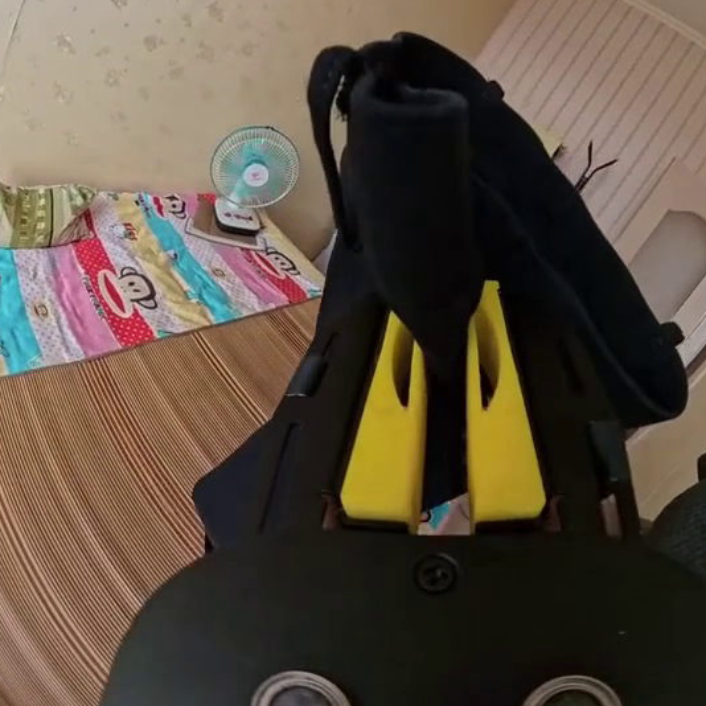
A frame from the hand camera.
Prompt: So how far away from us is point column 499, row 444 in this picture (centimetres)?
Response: 7.1

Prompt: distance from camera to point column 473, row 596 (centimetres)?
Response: 4.8

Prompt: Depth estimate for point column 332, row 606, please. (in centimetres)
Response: 5.2

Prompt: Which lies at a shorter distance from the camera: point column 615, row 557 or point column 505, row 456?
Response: point column 615, row 557

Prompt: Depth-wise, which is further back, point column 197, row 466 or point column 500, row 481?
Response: point column 197, row 466

